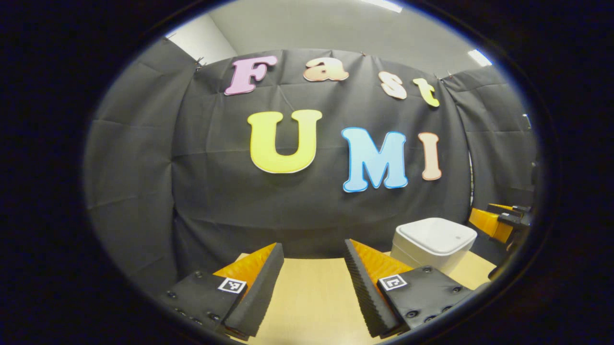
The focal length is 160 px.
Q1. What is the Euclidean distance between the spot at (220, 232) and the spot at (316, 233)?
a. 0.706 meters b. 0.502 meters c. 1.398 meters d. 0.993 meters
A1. b

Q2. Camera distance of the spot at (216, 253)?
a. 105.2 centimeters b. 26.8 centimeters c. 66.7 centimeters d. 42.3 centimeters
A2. c

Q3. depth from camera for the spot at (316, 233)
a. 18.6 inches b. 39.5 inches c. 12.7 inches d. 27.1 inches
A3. d

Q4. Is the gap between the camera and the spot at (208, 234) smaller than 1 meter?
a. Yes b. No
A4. a

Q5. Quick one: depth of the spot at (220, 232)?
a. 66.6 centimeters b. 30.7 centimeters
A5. a

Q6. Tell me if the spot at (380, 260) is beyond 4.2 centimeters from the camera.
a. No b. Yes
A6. b

